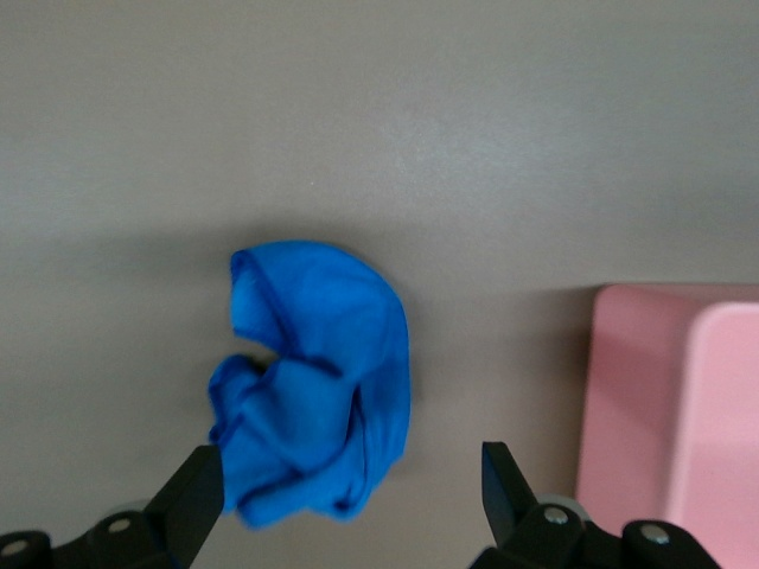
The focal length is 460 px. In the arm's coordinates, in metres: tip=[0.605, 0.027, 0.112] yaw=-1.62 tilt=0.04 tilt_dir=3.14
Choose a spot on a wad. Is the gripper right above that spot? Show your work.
Wad: pixel (316, 387)
Spot straight below the gripper: (360, 374)
Gap right in the image ≈ -0.024 m
Gap up in the image ≈ -0.006 m
Image right, in the arm's axes = (cos(yaw), sin(yaw)) = (cos(-1.62), sin(-1.62)) = (-0.049, -0.999)
Image up, in the arm's axes = (-sin(yaw), cos(yaw)) = (0.999, -0.049)
Move = gap right × image right + gap up × image up = -0.024 × (-0.049, -0.999) + (-0.006) × (0.999, -0.049) = (-0.005, 0.024) m
Target = tip + move = (0.605, 0.027) + (-0.005, 0.024) = (0.600, 0.051) m
Length of the move = √((-0.005)² + 0.024²) = 0.025 m
Lined up (within 0.02 m)? 0.025 ≥ 0.02, so no
